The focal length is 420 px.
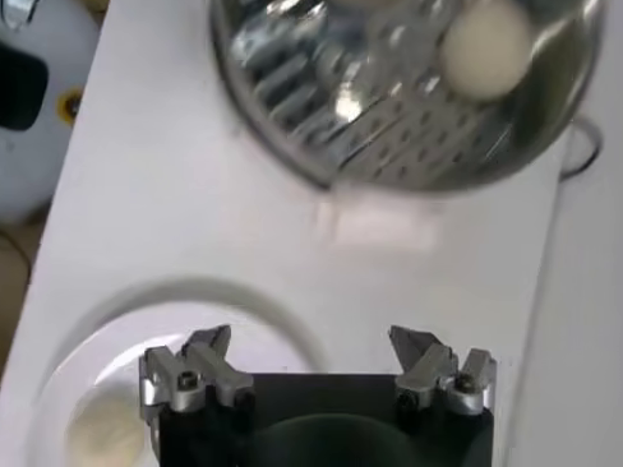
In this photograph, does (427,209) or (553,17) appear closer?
(553,17)

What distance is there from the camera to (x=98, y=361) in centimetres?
42.4

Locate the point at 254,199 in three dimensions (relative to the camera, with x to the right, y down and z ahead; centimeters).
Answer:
(-6.6, -3.9, 48.7)

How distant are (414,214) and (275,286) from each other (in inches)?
7.60

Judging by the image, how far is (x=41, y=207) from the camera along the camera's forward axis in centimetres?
95.3

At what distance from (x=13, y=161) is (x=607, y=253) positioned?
3.639 ft

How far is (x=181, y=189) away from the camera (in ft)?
1.541

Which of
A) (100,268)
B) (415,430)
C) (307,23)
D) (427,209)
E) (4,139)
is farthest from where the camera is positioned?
(4,139)

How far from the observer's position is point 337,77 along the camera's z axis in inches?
13.98

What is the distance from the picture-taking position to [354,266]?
0.509m

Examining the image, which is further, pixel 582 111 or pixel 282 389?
pixel 582 111

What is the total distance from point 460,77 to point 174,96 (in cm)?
30.2

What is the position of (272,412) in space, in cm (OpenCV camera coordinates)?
(-1.3, 6.0, 14.0)

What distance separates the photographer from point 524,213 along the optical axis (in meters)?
0.561

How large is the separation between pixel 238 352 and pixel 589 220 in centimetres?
48.8

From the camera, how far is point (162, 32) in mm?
473

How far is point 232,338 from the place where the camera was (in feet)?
1.503

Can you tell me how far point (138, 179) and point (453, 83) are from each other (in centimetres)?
33.4

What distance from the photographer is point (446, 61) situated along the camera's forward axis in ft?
1.226

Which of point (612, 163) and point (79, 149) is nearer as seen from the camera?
point (79, 149)

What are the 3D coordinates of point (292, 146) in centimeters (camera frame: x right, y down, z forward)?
(-1.5, -6.8, 32.9)

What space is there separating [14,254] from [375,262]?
3.575ft

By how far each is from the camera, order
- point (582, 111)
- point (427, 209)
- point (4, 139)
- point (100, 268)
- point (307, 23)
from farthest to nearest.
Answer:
point (4, 139) → point (582, 111) → point (427, 209) → point (100, 268) → point (307, 23)
